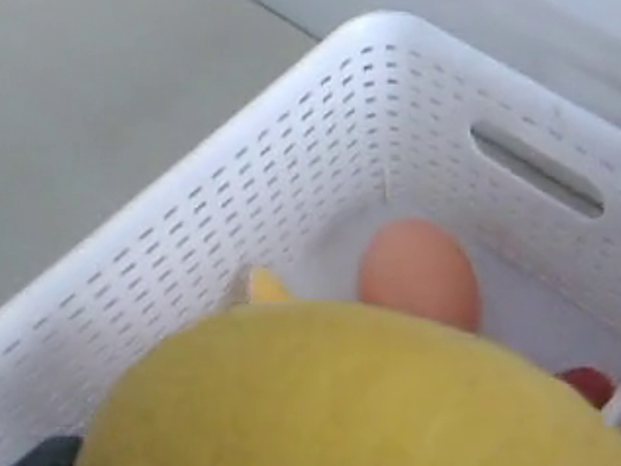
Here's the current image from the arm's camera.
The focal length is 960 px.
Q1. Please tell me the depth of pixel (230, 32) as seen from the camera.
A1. Around 47 centimeters

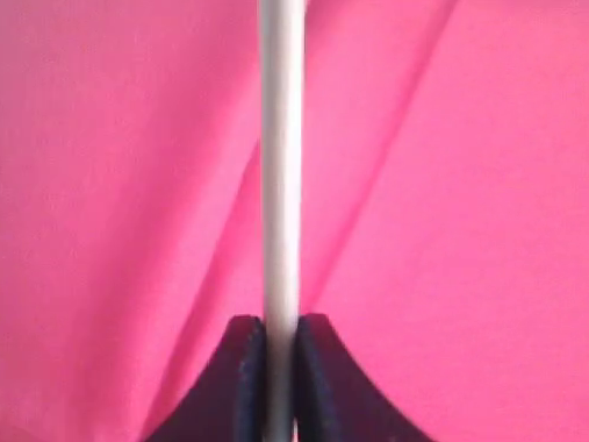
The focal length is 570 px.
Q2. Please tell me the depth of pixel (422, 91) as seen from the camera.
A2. Around 25 centimeters

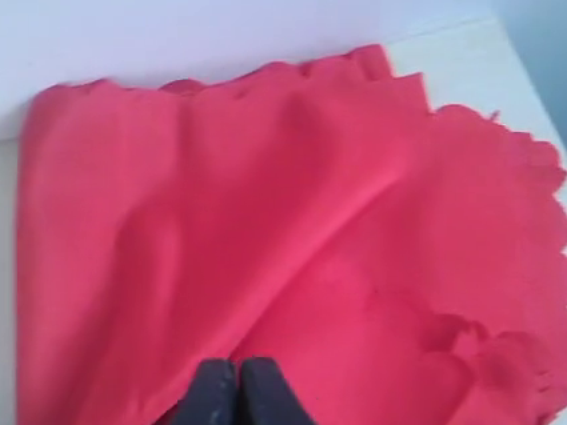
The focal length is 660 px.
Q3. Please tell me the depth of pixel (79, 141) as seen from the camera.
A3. Around 43 centimeters

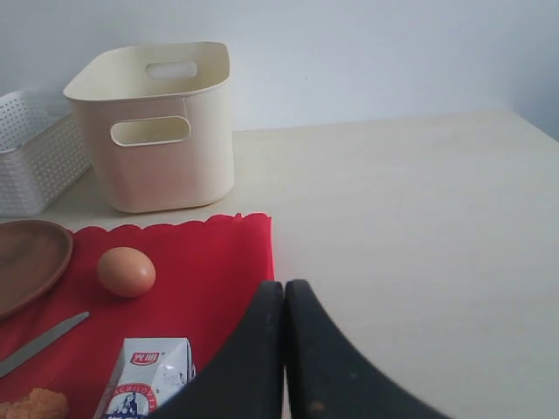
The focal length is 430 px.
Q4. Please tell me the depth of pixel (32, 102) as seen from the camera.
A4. Around 66 centimeters

